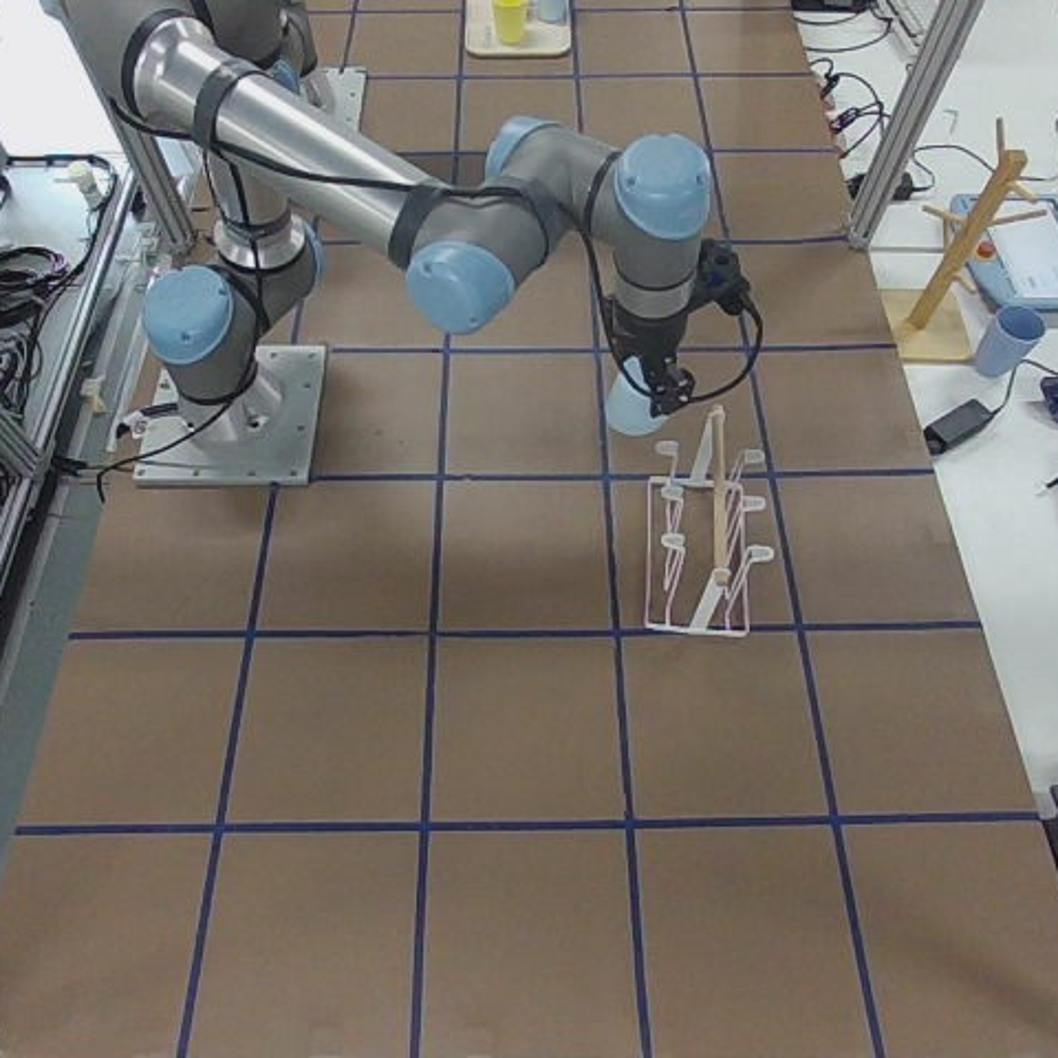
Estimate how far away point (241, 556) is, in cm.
112.1
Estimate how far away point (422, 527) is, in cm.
114.2
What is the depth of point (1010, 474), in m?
1.267
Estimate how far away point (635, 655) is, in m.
1.049
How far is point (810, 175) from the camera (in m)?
1.502
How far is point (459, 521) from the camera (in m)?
1.148
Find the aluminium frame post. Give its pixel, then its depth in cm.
(940, 51), 110.8 cm
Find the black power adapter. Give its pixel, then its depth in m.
(975, 415), 1.301 m
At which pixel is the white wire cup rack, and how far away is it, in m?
(697, 554), 1.116 m
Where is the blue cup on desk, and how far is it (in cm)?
(1015, 329), 131.0 cm
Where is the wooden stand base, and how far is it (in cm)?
(933, 320), 139.6 cm
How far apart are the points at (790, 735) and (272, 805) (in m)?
0.628
